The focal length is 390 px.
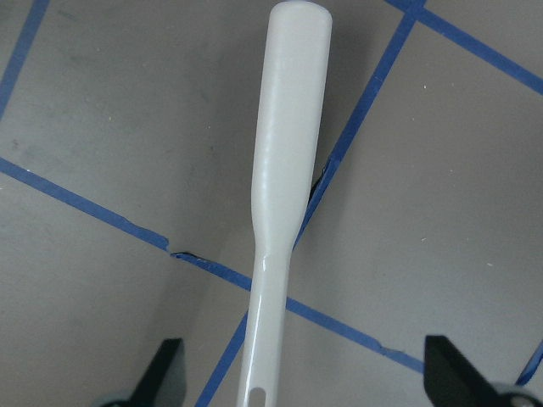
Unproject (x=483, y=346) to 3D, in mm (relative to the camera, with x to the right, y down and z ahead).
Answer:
(173, 122, 326)

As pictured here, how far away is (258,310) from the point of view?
240mm

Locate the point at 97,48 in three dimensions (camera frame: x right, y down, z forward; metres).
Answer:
(-0.128, -0.109, 0.279)

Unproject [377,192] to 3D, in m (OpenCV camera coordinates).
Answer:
(0.077, -0.007, 0.302)

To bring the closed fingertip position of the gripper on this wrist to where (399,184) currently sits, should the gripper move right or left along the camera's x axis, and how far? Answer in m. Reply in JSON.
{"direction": "right", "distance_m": 0.083}

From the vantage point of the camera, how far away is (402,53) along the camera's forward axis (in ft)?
0.933

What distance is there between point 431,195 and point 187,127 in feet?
0.632

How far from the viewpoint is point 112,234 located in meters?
0.302

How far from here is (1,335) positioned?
12.31 inches

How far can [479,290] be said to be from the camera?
12.52 inches

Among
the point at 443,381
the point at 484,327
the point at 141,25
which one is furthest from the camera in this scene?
the point at 484,327

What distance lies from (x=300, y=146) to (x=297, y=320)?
15.1cm

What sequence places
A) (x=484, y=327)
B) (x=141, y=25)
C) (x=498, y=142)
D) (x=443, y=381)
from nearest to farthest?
1. (x=443, y=381)
2. (x=141, y=25)
3. (x=498, y=142)
4. (x=484, y=327)

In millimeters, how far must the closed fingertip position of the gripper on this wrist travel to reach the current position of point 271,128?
135

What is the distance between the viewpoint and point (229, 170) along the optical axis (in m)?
0.296

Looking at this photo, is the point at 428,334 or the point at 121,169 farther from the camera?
the point at 428,334

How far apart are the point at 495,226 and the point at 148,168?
273mm

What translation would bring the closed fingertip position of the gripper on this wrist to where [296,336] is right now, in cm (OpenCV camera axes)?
(0.5, 5.1, 16.1)

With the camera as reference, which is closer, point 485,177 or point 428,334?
point 485,177

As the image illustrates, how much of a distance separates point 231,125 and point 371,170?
11.1 cm

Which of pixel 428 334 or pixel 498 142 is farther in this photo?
pixel 428 334

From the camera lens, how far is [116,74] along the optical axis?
28.2 cm

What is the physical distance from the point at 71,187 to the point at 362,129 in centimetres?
22.3

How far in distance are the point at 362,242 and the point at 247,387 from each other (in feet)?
0.453

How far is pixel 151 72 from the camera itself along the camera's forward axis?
0.928 ft

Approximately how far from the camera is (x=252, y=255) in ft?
1.011

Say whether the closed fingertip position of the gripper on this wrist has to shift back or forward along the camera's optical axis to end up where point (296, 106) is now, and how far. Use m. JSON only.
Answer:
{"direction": "forward", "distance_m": 0.081}
